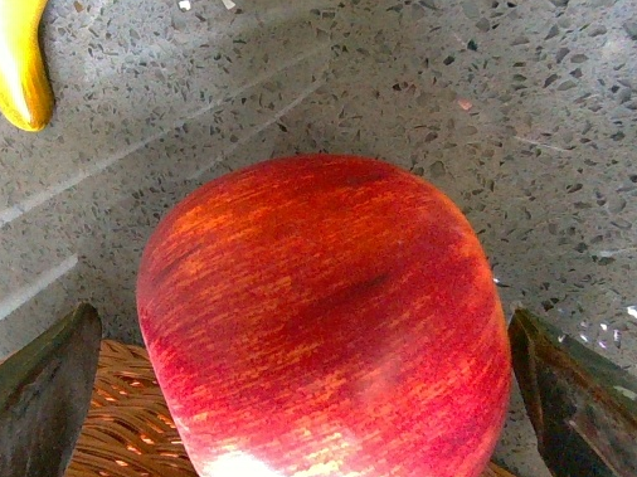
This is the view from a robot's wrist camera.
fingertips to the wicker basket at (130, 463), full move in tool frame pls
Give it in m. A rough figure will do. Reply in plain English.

Roughly 0.04m left, 0.04m down and 0.00m back.

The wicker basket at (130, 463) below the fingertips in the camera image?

Yes.

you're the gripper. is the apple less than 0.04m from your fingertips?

yes

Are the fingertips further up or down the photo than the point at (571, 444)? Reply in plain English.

In the photo, the fingertips appear further up.

